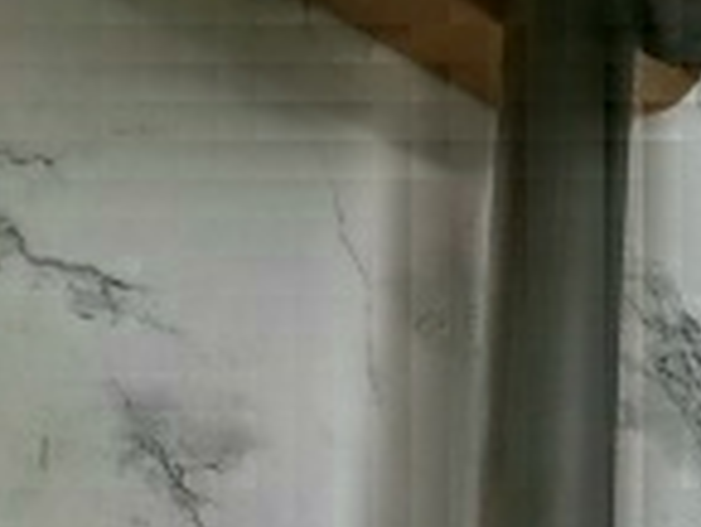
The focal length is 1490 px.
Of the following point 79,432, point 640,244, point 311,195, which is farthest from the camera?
point 640,244

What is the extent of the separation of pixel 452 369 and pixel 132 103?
0.06m

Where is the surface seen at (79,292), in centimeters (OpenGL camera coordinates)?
(-3.1, -0.4, -18.0)

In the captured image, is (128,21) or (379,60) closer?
(128,21)

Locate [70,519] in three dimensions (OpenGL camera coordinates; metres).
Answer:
(-0.032, -0.030, -0.175)

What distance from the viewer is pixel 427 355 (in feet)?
0.69

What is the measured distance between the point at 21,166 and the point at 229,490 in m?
0.05

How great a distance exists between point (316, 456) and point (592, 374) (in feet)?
0.13

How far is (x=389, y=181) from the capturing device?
0.21 metres

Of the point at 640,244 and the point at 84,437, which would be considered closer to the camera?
the point at 84,437

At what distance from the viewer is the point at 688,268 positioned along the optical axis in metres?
0.25

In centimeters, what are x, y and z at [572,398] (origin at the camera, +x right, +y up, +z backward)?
(2.6, -1.6, -17.4)

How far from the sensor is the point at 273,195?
19.8 cm

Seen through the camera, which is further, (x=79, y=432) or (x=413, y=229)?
(x=413, y=229)

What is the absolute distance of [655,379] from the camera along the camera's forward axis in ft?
0.78

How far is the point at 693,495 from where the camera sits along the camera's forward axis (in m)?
0.24

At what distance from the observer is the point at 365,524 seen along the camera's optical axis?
200mm

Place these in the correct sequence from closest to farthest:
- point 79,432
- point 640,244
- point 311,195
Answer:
1. point 79,432
2. point 311,195
3. point 640,244

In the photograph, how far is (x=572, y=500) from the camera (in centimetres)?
17.0

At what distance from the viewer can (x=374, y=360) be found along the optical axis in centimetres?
20.4

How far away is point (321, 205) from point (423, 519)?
4.6 centimetres

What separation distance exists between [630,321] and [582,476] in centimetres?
6.9

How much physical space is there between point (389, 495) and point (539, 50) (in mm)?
63
